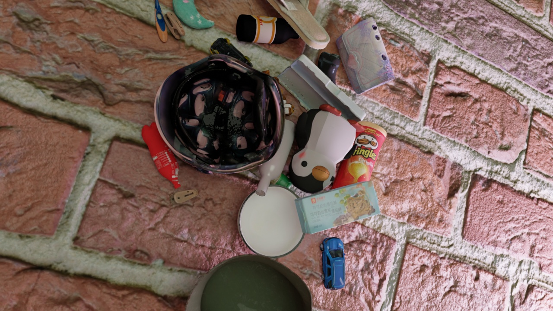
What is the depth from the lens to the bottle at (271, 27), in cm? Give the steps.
Opposite edges: (235, 29), (299, 36)
True size parallel to the image plane ≈ 15.0 cm
Size in the image = sqrt((299 - 235)^2 + (36 - 29)^2) = 64 px
Focal length ≈ 400 px
Distance from the camera = focal length * true size / size in the image = 400 * 15.0 / 64 = 93.8 cm
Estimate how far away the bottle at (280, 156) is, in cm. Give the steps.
Opposite edges: (294, 124), (256, 193)
True size parallel to the image plane ≈ 17.0 cm
Size in the image = sqrt((294 - 256)^2 + (193 - 124)^2) = 79 px
Distance from the camera = focal length * true size / size in the image = 400 * 17.0 / 79 = 86.1 cm
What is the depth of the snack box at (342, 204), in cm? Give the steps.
Opposite edges: (298, 218), (377, 197)
True size parallel to the image plane ≈ 17.3 cm
Size in the image = sqrt((377 - 298)^2 + (218 - 197)^2) = 82 px
Distance from the camera = focal length * true size / size in the image = 400 * 17.3 / 82 = 84.4 cm
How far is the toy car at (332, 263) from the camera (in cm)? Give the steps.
Opposite edges: (330, 237), (334, 289)
True size parallel to the image plane ≈ 12.2 cm
Size in the image = sqrt((334 - 330)^2 + (289 - 237)^2) = 52 px
Distance from the camera = focal length * true size / size in the image = 400 * 12.2 / 52 = 93.8 cm
